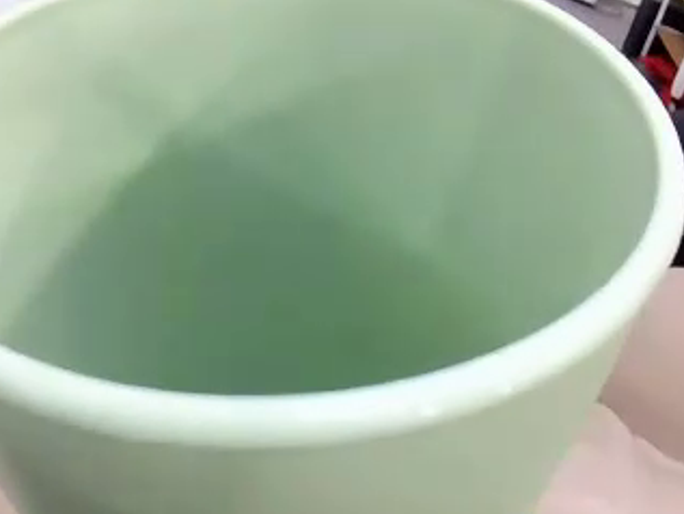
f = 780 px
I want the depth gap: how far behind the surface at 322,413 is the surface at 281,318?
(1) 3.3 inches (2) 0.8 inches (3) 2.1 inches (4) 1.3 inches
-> 1
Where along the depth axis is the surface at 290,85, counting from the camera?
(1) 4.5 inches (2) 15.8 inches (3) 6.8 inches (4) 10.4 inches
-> 1
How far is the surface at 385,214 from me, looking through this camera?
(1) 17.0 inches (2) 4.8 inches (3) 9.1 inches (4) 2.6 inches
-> 2
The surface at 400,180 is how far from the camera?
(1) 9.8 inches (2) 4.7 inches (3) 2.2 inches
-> 2
